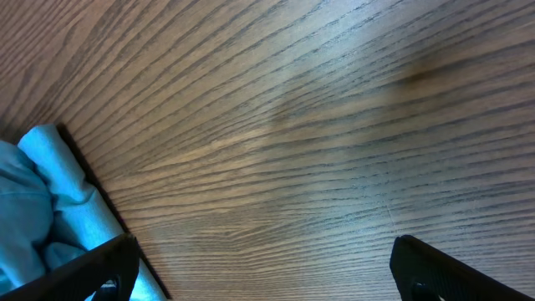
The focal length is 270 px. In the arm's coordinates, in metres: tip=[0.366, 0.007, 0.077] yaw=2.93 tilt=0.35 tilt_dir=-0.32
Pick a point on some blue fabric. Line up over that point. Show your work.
Blue fabric: pixel (53, 205)
Where the gripper would land: (312, 155)
Gap right in the image ≈ -0.227 m
Gap up in the image ≈ -0.073 m
Image right, in the arm's axes = (cos(yaw), sin(yaw)) = (cos(2.93), sin(2.93)) = (-0.978, 0.210)
Image up, in the arm's axes = (-sin(yaw), cos(yaw)) = (-0.210, -0.978)
Move = gap right × image right + gap up × image up = -0.227 × (-0.978, 0.210) + (-0.073) × (-0.210, -0.978) = (0.237, 0.024) m
Target = tip + move = (0.366, 0.007) + (0.237, 0.024) = (0.603, 0.031) m
Length of the move = √(0.237² + 0.024²) = 0.238 m
Lined up already (within 0.02 m)? 0.238 ≥ 0.02, so no
